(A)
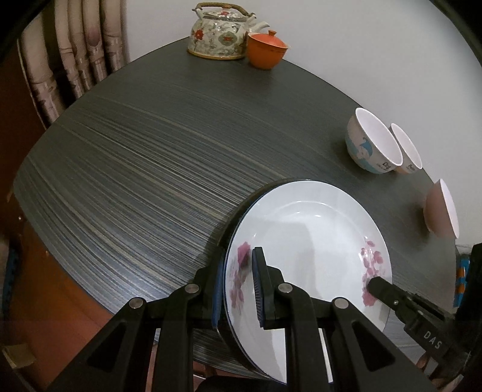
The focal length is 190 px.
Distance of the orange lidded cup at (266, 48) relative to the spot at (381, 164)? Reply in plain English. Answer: About 11.1 inches apart.
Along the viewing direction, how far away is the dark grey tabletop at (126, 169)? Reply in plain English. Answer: About 6.6 inches.
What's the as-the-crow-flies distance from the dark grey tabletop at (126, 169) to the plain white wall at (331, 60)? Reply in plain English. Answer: Around 19.6 inches, point to point.
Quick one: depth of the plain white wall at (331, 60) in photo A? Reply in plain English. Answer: Somewhere near 12.6 inches.
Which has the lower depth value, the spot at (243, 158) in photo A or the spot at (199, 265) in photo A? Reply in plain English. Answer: Should be the spot at (199, 265) in photo A.
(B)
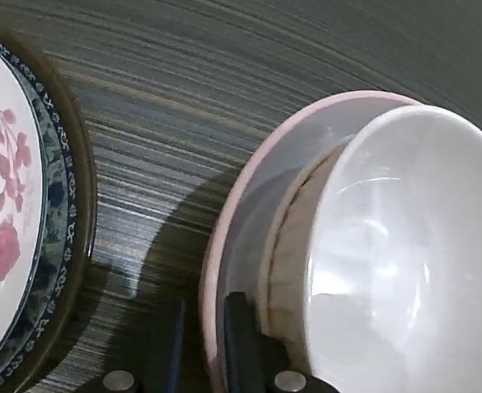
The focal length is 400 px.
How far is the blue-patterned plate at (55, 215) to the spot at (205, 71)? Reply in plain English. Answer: It's about 4.4 inches.
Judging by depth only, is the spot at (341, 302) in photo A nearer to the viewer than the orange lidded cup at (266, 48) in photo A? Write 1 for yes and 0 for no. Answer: 1
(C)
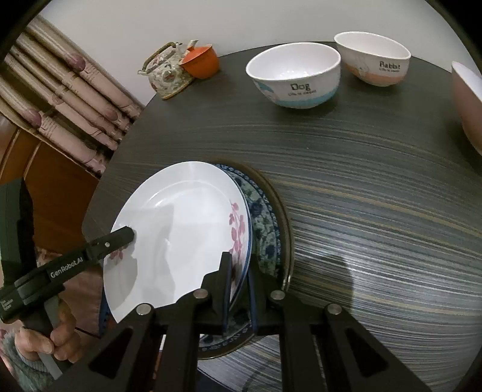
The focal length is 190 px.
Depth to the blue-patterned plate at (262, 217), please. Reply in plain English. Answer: Looks like 5.6 inches.
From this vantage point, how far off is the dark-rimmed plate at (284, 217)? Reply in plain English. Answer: It's about 5.2 inches away.
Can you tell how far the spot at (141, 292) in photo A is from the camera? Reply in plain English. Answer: Around 5.1 inches.
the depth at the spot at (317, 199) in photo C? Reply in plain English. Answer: 6.0 inches.
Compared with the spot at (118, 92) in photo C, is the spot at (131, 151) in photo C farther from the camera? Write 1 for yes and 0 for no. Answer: 0
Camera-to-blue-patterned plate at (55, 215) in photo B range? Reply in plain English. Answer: Depth: 5.7 inches.
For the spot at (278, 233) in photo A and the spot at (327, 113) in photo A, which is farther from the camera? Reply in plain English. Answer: The spot at (327, 113) in photo A is deeper.
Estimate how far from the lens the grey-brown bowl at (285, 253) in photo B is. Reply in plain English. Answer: That's 4.0 inches.
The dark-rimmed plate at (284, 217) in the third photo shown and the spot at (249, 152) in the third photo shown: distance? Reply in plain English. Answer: My estimate is 4.1 inches.
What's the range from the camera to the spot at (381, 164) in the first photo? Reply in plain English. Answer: The camera is 8.1 inches from the spot at (381, 164) in the first photo.
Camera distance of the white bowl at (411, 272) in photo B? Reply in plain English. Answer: I'd say 6.3 inches.
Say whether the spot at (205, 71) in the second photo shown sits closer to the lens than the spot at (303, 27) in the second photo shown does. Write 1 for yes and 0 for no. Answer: 1
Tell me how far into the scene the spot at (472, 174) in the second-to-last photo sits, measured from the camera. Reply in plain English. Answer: I'd estimate 5.4 inches.
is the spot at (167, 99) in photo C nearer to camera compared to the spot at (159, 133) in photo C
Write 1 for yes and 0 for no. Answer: 0
